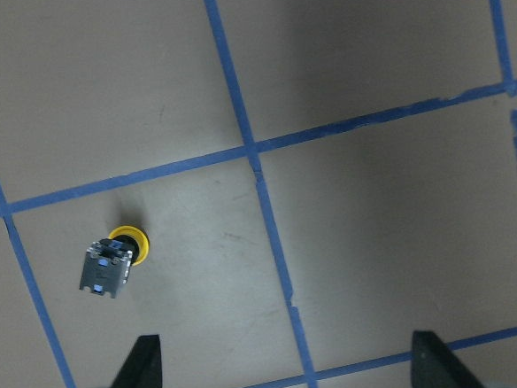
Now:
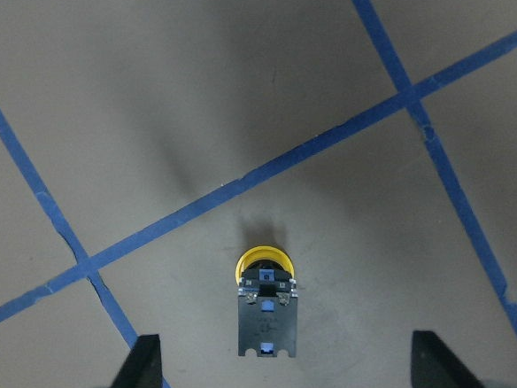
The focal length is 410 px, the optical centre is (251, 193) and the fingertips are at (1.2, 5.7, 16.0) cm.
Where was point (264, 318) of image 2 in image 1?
[99, 269]
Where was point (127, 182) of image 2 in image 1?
[46, 158]
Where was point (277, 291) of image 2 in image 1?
[114, 255]
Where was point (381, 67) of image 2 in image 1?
[236, 125]
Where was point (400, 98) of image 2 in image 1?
[245, 149]
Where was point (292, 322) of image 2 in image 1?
[118, 277]
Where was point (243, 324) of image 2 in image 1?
[85, 270]
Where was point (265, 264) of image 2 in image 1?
[121, 238]
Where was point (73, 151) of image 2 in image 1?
[12, 126]
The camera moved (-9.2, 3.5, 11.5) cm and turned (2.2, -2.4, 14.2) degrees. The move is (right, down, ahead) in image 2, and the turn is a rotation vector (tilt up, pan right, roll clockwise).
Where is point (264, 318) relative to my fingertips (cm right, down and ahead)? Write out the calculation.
Match in image 1: (99, 269)
Lens distortion: small
With the camera's turn undone = (99, 269) rotated by (-2.2, 2.4, -14.2) degrees = (142, 317)
Parallax in x = 142 − 264 = -122 px
Pixels from centre = 142 − 251 = -109 px
Depth = (focal length × move right − pixels from centre × move ahead) ÷ parallax = (410 × (-9.2) − (-109) × 11.5) ÷ (-122) = (-3772 − (-1253.5)) ÷ (-122) = -2518.5 ÷ (-122) = 20.6 cm
Right of the camera = (x − centre x) × depth ÷ focal length = (264 − 251) × 20.6 ÷ 410 = 0.7 cm
Down from the camera = (y − centre y) × depth ÷ focal length = (318 − 193) × 20.6 ÷ 410 = 6.3 cm
From the fingertips = (right, down, depth) − fingertips = (0.7, 6.3, 20.6) − (1.2, 5.7, 16.0) = (-0.5, 0.6, 4.6) cm
Between the fingers? no
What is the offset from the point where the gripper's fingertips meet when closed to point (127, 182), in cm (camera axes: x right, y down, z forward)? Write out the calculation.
Match in image 1: (46, 158)
Lens distortion: small
With the camera's turn undone = (46, 158) rotated by (-2.2, 2.4, -14.2) degrees = (67, 222)
Parallax in x = 67 − 127 = -60 px
Pixels from centre = 67 − 251 = -184 px
Depth = (focal length × move right − pixels from centre × move ahead) ÷ parallax = (410 × (-9.2) − (-184) × 11.5) ÷ (-60) = (-3772 − (-2116)) ÷ (-60) = -1656 ÷ (-60) = 27.6 cm
Right of the camera = (x − centre x) × depth ÷ focal length = (127 − 251) × 27.6 ÷ 410 = -8.3 cm
Down from the camera = (y − centre y) × depth ÷ focal length = (182 − 193) × 27.6 ÷ 410 = -0.7 cm
From the fingertips = (right, down, depth) − fingertips = (-8.3, -0.7, 27.6) − (1.2, 5.7, 16.0) = (-9.5, -6.4, 11.6) cm
Between the fingers? no
